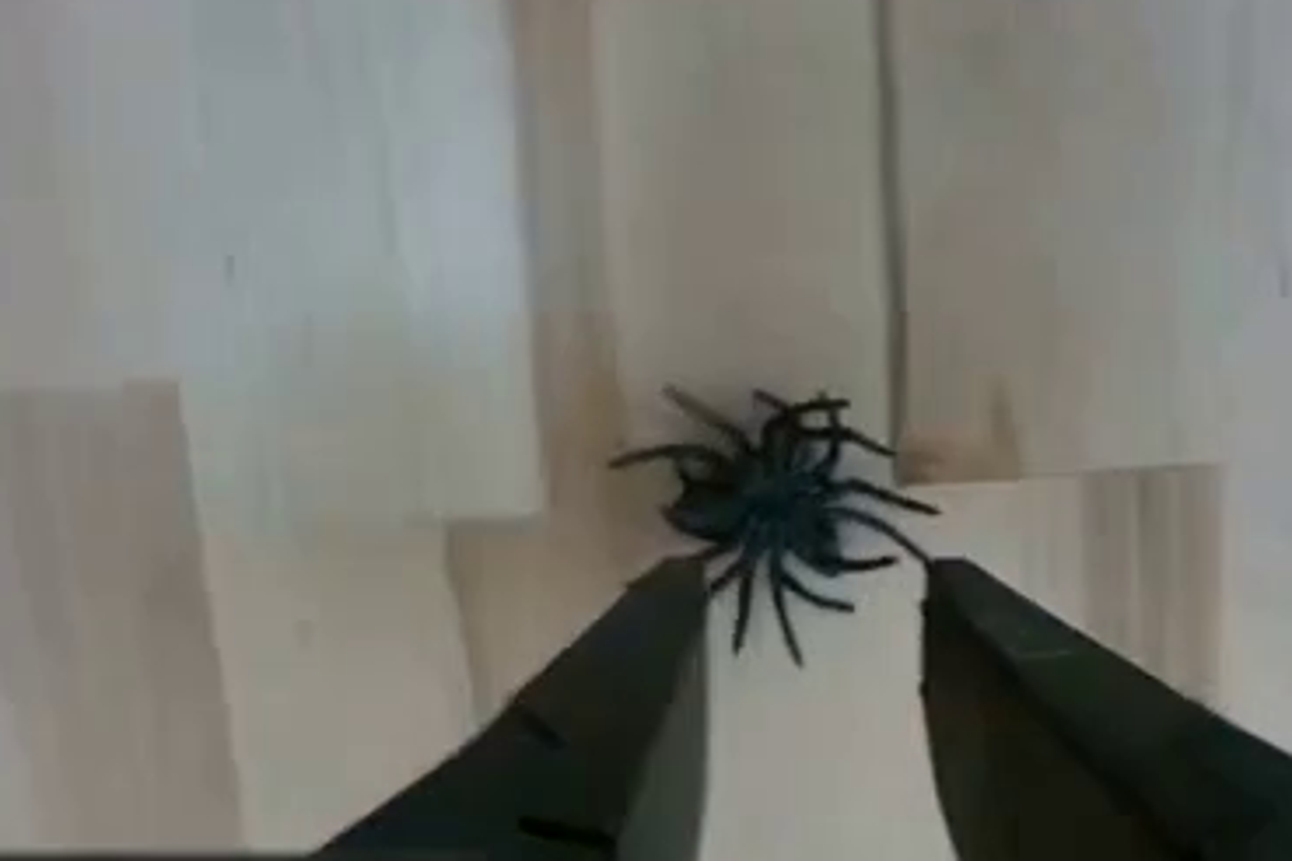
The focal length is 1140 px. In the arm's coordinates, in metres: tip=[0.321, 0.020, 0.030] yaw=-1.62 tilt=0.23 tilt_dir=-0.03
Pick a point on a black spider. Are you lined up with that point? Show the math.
Black spider: at (779, 509)
Spot straight below the gripper: (817, 538)
Gap right in the picture: about -0.005 m
Gap up in the picture: about 0.004 m
Picture right, in the arm's axes = (cos(yaw), sin(yaw)) = (cos(-1.62), sin(-1.62)) = (-0.049, -0.999)
Picture up, in the arm's axes = (-sin(yaw), cos(yaw)) = (0.999, -0.049)
Move = gap right * picture right + gap up * picture up = -0.005 * (-0.049, -0.999) + 0.004 * (0.999, -0.049) = (0.004, 0.005) m
New position = tip + move = (0.321, 0.020) + (0.004, 0.005) = (0.325, 0.025) m
Length of the move = sqrt(0.004^2 + 0.005^2) = 0.006 m
Lined up (within 0.02 m)? 0.006 < 0.02, so yes
